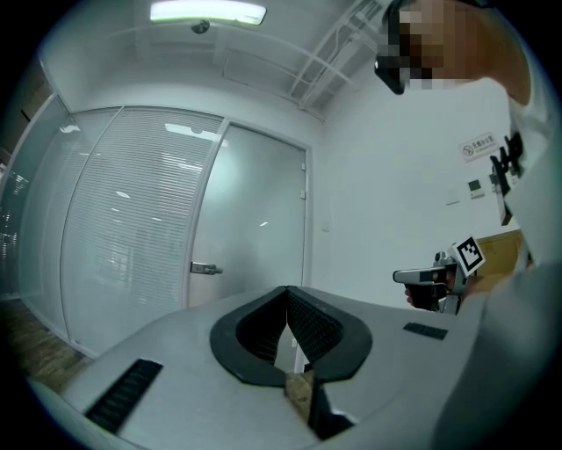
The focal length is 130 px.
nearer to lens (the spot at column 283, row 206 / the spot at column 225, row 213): The spot at column 225, row 213
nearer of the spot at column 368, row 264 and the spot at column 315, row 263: The spot at column 368, row 264
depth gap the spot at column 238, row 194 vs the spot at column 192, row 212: 18 cm
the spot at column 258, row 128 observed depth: 112 cm
